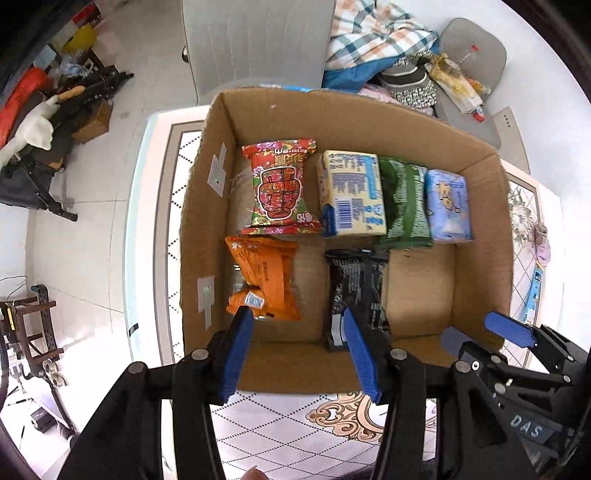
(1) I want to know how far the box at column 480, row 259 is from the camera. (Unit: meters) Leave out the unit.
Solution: 0.21
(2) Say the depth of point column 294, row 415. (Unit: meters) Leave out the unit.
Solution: 0.25
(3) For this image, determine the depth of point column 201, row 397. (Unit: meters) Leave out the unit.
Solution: 0.05
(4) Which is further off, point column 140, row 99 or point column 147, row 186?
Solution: point column 140, row 99
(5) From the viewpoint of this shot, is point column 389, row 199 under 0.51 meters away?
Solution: Yes
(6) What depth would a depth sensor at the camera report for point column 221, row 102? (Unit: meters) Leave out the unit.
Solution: 0.16
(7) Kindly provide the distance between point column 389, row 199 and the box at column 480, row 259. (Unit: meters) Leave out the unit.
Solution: 0.15
